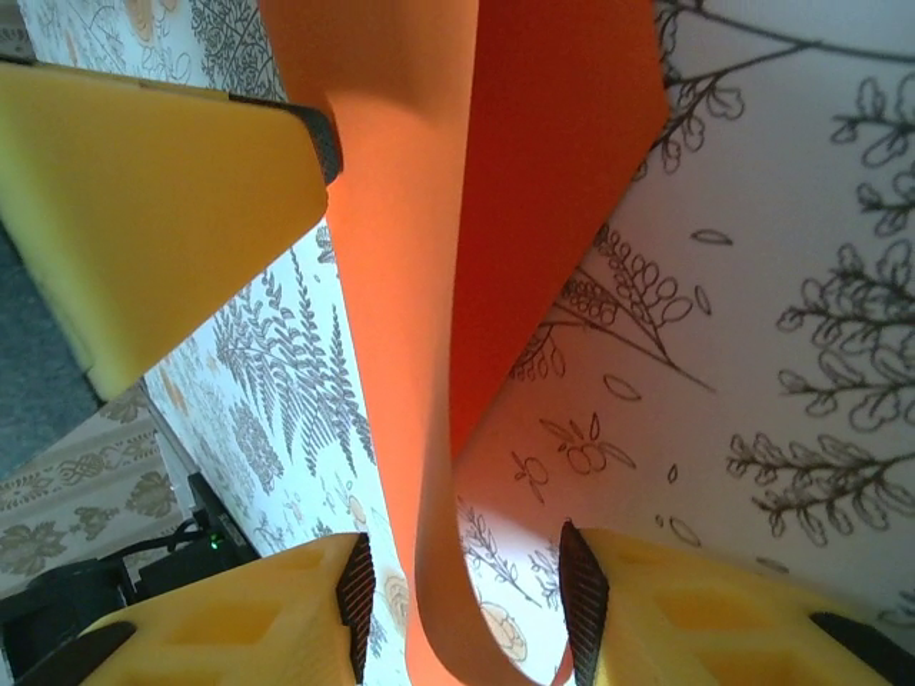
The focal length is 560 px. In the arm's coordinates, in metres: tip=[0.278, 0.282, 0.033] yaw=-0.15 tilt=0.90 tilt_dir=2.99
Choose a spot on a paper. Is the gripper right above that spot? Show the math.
Paper: at (408, 429)
Going straight down, the gripper lands at: (556, 499)
Offset right in the image ≈ -0.044 m
Offset up in the image ≈ -0.005 m (measured parallel to the ground, though from here the point appears above the landing spot)
Image right, in the arm's axes = (cos(yaw), sin(yaw)) = (cos(-0.15), sin(-0.15)) = (0.989, -0.149)
Image up, in the arm's axes = (-sin(yaw), cos(yaw)) = (0.149, 0.989)
Move = offset right × image right + offset up × image up = -0.044 × (0.989, -0.149) + (-0.005) × (0.149, 0.989) = (-0.044, 0.002) m
Goal = tip + move = (0.278, 0.282) + (-0.044, 0.002) = (0.234, 0.284) m
Length of the move = √((-0.044)² + 0.002²) = 0.044 m
Lined up (within 0.02 m)? 0.044 ≥ 0.02, so no
